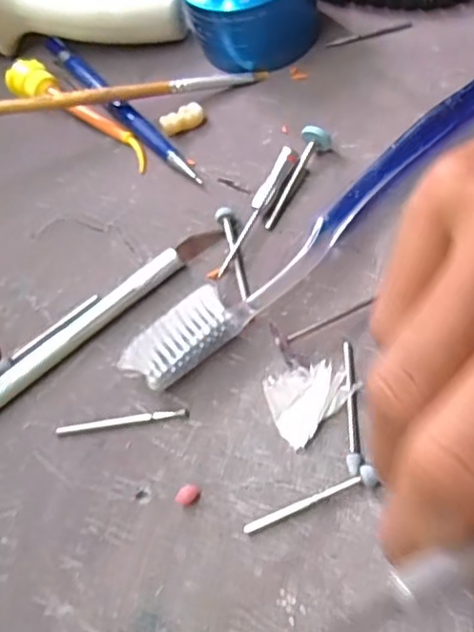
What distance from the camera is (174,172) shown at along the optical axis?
26.2cm

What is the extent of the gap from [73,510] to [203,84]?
178 millimetres

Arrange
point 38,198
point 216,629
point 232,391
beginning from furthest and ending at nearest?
point 38,198
point 232,391
point 216,629

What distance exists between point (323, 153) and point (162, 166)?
0.069 metres

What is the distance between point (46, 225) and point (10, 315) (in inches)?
1.54

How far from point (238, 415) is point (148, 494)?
0.117 feet

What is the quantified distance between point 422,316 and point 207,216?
5.48 inches

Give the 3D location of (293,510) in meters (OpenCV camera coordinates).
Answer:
(0.018, 0.055, 0.190)

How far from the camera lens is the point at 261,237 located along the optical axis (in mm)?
237

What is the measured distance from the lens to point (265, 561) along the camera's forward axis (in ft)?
0.619

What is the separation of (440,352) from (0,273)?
198mm

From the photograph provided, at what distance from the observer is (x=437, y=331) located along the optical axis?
0.120 meters

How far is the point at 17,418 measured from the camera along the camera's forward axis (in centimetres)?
23.0

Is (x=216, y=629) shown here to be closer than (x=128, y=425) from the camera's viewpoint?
Yes

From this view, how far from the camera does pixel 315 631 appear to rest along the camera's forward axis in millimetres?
177

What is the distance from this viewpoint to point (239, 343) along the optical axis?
22.1 cm

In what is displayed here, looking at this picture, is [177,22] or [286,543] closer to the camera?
[286,543]

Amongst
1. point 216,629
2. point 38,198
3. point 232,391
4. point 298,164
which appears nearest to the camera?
point 216,629

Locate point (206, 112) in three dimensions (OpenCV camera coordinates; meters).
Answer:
(-0.013, -0.092, 0.275)

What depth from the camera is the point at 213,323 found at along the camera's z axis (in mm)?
213

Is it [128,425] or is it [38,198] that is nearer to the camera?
[128,425]

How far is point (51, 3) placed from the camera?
0.293 m

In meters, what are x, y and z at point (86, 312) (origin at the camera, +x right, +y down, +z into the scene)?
(-0.053, -0.003, 0.237)
